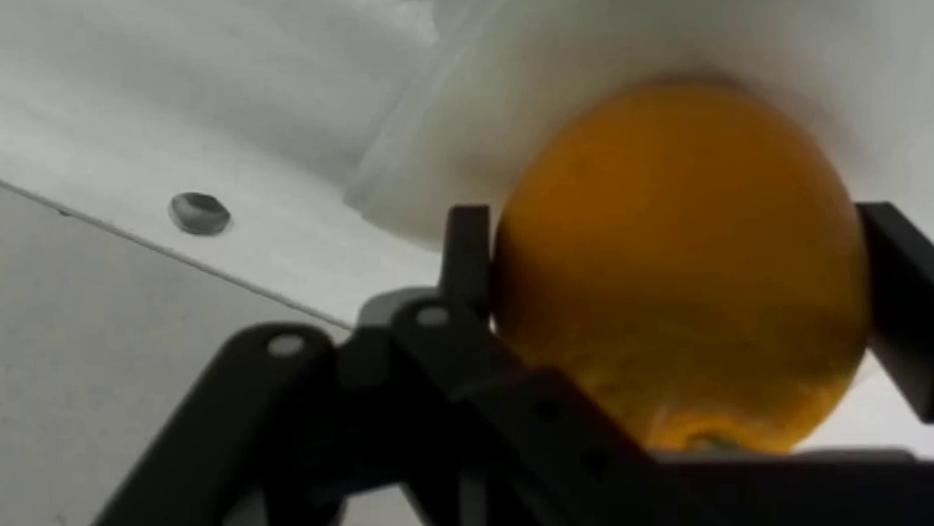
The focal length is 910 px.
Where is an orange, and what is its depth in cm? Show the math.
Position in the image: (678, 244)
Edge pixels: (538, 157), (851, 376)
Size in pixels = √((851 - 538)² + (376 - 157)²) = 382 px
Real size ≈ 6.0 cm
Depth = focal length × real size / size in pixels = 910 × 6.0 / 382 = 14.3 cm
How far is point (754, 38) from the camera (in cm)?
16.0
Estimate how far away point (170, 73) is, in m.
0.170
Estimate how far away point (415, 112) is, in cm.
17.3
